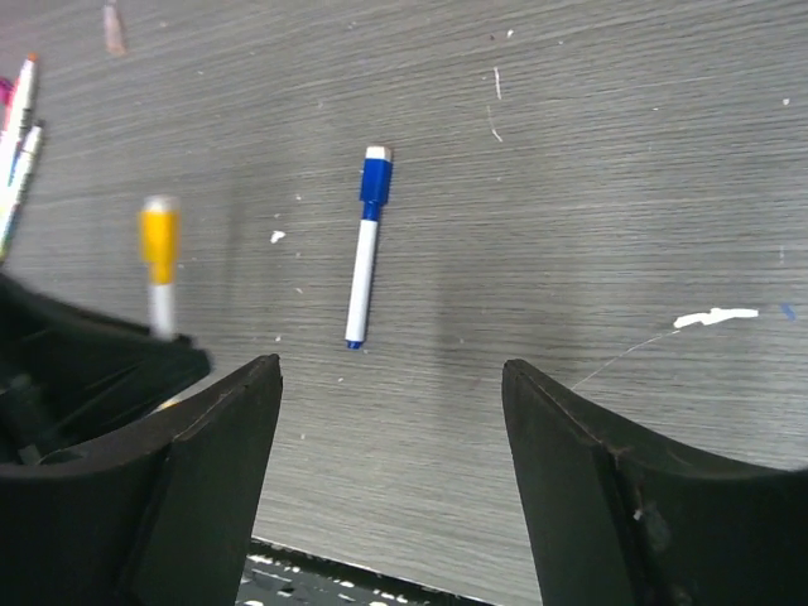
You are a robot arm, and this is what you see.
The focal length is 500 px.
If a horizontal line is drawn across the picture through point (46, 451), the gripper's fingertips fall above it.
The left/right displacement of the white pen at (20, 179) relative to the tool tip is 30.7 cm to the left.
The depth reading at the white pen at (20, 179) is 40.3 cm.
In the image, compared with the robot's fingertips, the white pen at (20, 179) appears higher.
